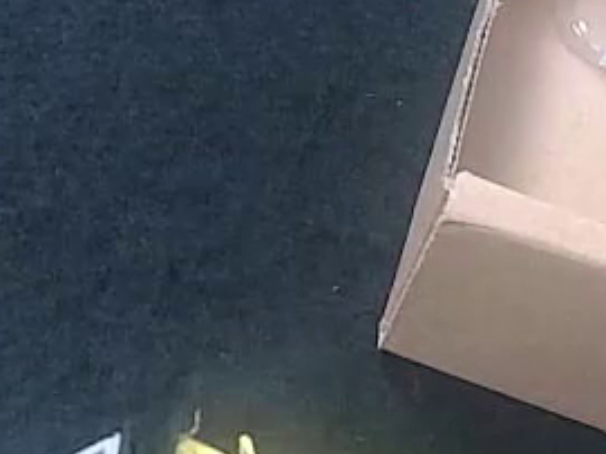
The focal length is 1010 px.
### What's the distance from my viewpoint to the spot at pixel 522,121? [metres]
Estimated at 0.256 metres.

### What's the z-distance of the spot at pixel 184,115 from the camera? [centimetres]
Somewhere near 23.9 centimetres.

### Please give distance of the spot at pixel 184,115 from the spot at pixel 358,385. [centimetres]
The distance is about 7.8 centimetres.

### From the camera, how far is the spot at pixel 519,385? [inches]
That's 7.8 inches.

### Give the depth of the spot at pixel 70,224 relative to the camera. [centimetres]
About 21.7 centimetres from the camera.

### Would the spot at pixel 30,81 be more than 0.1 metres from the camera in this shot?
Yes.

